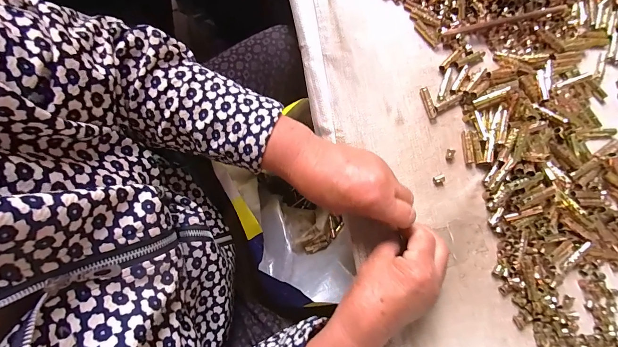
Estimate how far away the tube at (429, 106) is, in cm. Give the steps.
Edge pixels: (422, 87), (434, 119)
True size ≈ 4.1 cm
Apparent size = √((434 − 422)² + (119 − 87)²) = 34 px
Focal length ≈ 310 px
Depth = focal length × true size ÷ apparent size = 310 × 4.1 ÷ 34 = 37.4 cm
